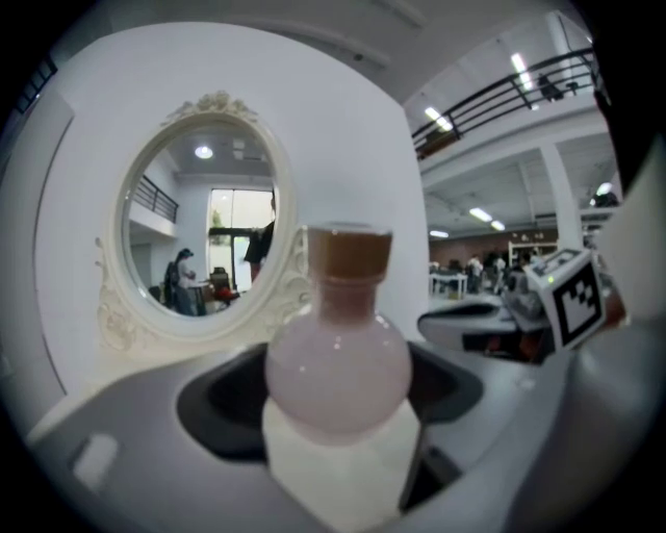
Operator: Range to the small container seen at [338, 358] in millimetres?
Robot: Around 61 mm
Operator: Report the point-to-point distance between the small container seen at [338, 358] and point [315, 207]. Answer in millimetres.
Robot: Around 451 mm
Operator: Estimate how far from the lens point [369, 192] is. Answer in millimetres.
Robot: Around 538 mm
Operator: Does point [417, 235] or point [194, 324] sit farther from the camera?
Robot: Point [417, 235]
Operator: Nearer to camera: point [315, 207], or point [443, 272]?
Robot: Point [315, 207]
